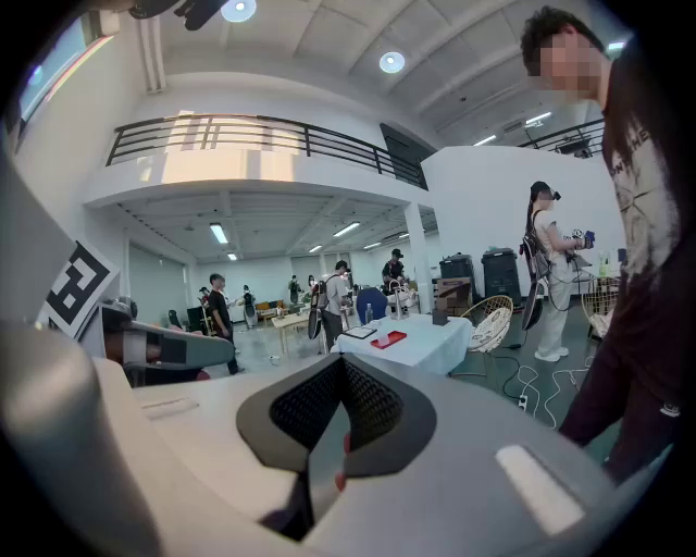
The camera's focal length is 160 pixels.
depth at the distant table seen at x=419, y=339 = 2.6ft.
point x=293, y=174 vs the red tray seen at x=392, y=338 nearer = The red tray seen at x=392, y=338.
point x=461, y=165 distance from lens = 8.7ft.
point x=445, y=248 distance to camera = 11.0ft.
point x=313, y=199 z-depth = 9.7ft.
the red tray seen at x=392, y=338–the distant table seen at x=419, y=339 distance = 0.5ft.
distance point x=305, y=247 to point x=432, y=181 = 13.6ft.
